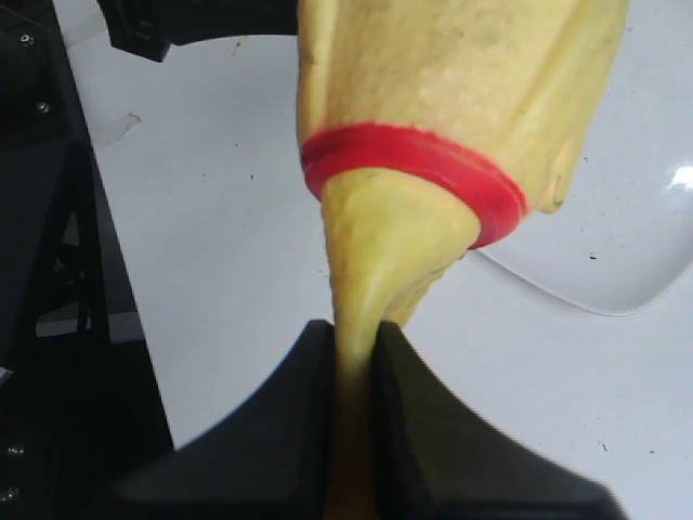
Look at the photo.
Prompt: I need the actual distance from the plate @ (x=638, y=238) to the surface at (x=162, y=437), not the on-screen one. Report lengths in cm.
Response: 32.1

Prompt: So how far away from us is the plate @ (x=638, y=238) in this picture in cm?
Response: 33.0

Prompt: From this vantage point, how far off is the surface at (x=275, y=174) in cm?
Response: 35.6

